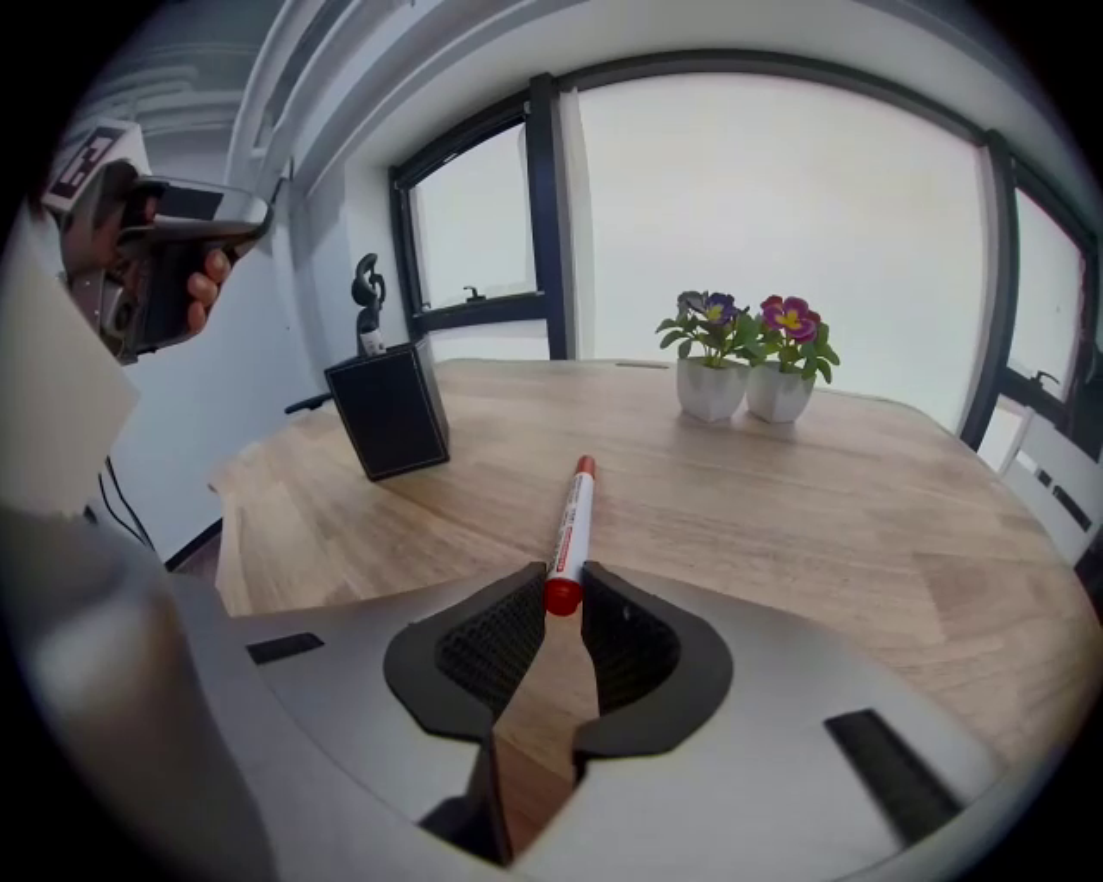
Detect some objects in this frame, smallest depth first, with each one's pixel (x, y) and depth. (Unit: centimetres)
black pen holder box: [390, 407], 20.8 cm
potted flower: [795, 345], 21.6 cm
potted flower: [716, 338], 22.9 cm

